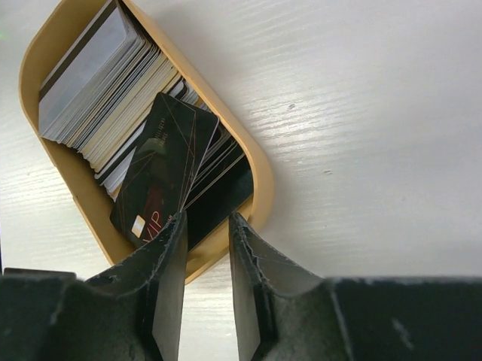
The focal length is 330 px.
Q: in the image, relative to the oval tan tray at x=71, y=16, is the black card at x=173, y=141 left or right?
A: right
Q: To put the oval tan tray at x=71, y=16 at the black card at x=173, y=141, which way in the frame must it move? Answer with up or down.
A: down
